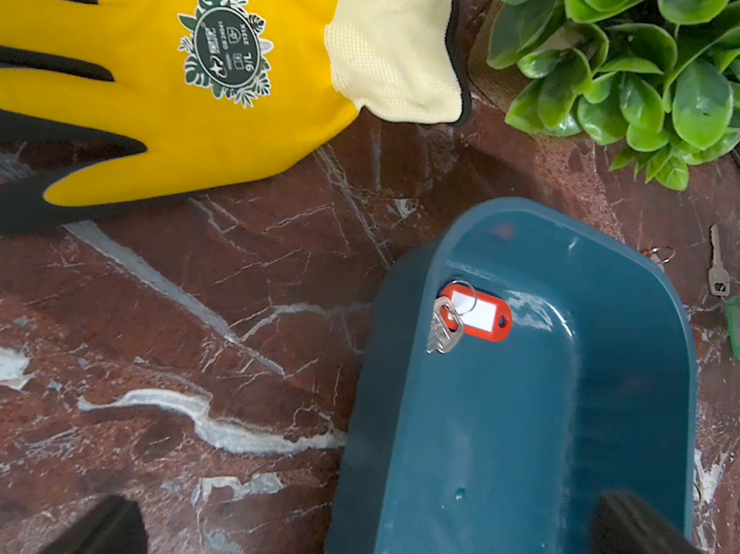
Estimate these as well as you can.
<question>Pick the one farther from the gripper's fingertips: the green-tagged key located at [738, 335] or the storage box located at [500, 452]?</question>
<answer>green-tagged key</answer>
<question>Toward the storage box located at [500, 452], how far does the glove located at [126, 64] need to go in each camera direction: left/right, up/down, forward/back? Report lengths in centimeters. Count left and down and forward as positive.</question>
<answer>[-15.7, 16.4, 8.2]</answer>
